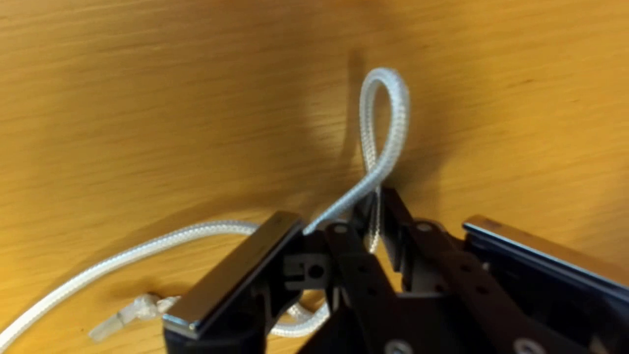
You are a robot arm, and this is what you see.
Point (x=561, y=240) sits 19.1 cm from the camera.
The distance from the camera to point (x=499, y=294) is 8.7 cm.
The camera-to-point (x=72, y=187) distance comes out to 14.7 cm.
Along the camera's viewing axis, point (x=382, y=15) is 15.0 cm out.
